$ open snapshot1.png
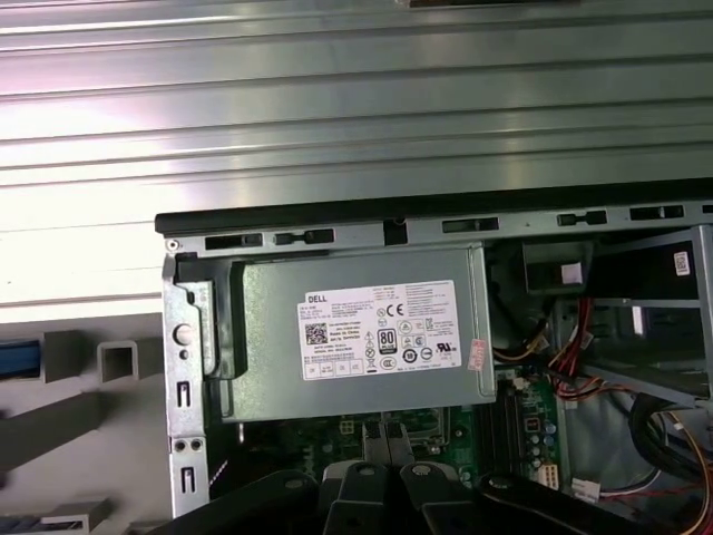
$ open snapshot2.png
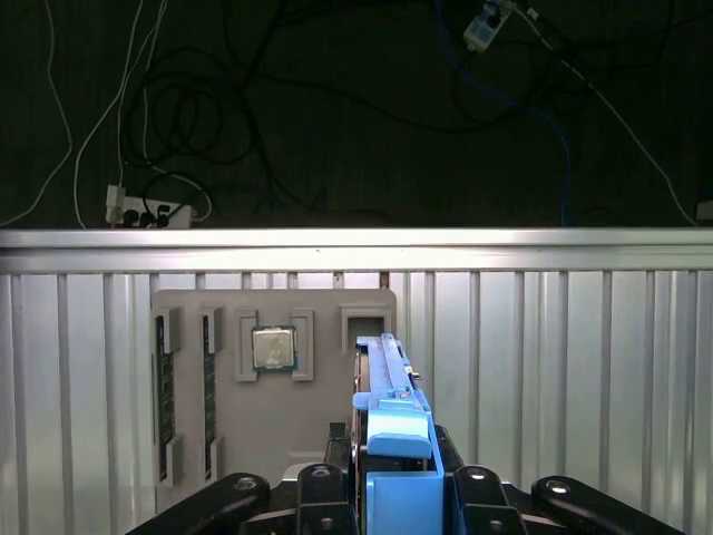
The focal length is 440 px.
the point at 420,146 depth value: 122.1 centimetres.
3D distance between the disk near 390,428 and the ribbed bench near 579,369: 33.8 centimetres.
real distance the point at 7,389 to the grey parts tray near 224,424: 19.3 centimetres.
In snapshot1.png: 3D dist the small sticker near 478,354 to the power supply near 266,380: 10.3 centimetres.
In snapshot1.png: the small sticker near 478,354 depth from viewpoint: 21.5 centimetres.
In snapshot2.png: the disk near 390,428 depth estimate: 12.0 centimetres.
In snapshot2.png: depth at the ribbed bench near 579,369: 39.4 centimetres.
